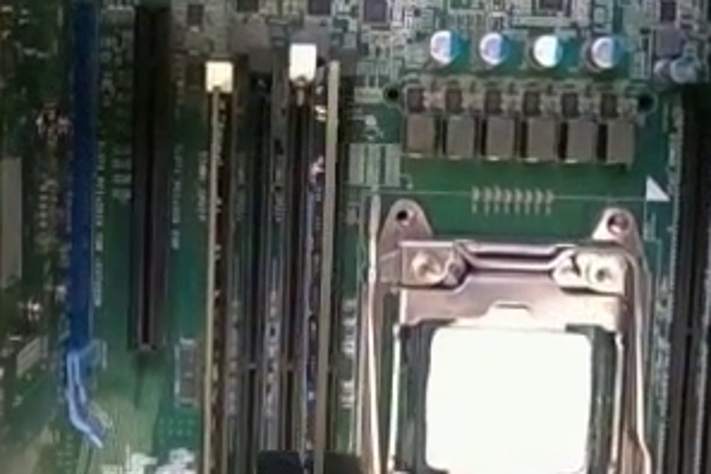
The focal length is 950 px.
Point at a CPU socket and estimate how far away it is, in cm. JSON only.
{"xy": [503, 434], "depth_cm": 24.8}
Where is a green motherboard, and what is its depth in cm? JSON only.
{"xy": [503, 44], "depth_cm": 24.0}
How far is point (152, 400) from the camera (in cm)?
25.7
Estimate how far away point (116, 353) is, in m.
0.257
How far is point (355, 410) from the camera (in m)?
0.252
